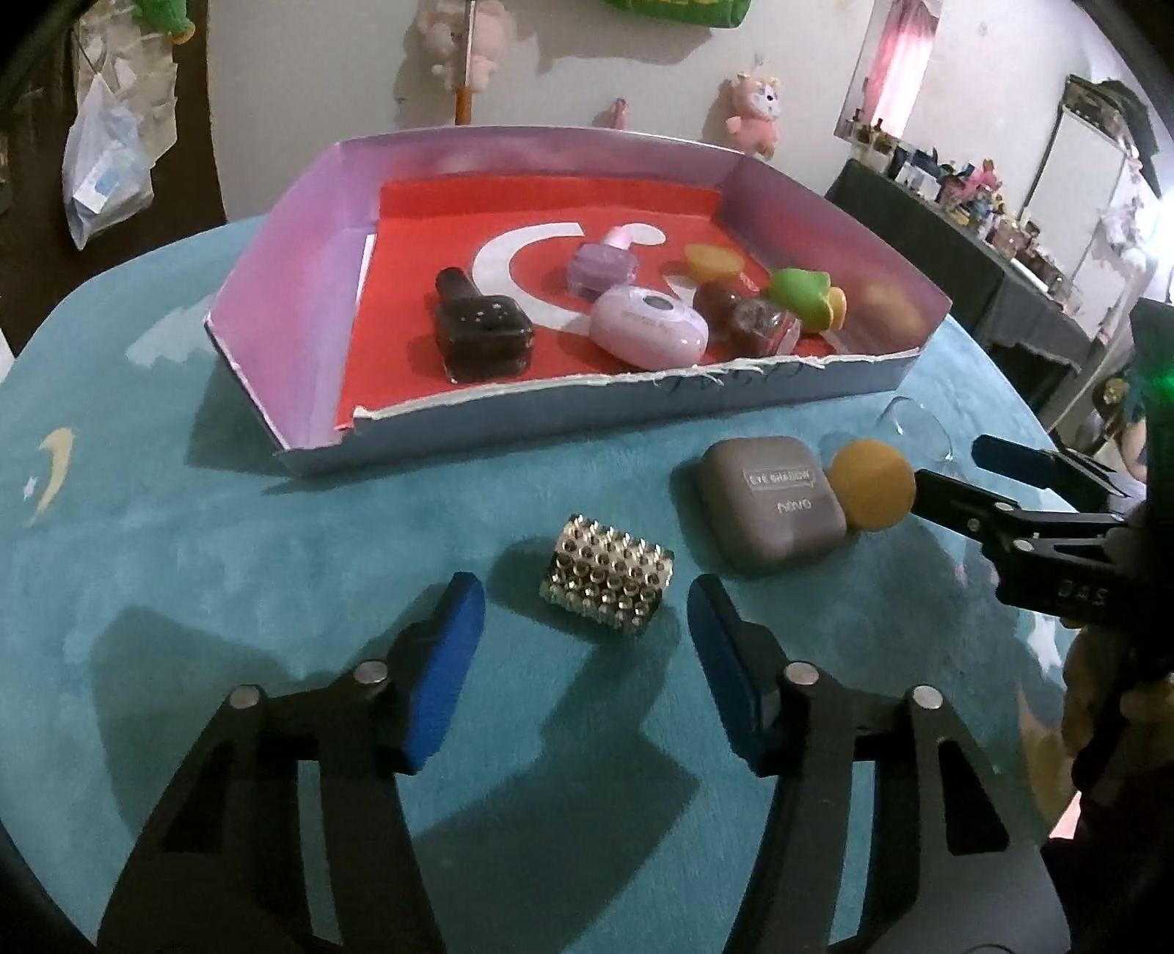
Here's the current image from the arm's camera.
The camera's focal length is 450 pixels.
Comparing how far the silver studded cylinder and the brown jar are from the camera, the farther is the brown jar.
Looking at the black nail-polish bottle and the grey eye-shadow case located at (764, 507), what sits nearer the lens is the grey eye-shadow case.
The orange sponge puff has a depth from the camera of 14.6 cm.
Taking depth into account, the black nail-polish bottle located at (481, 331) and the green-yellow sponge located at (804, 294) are 17.2 cm apart.
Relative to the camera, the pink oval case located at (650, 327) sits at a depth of 17.2 cm.
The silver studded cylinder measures 3.0 cm across.
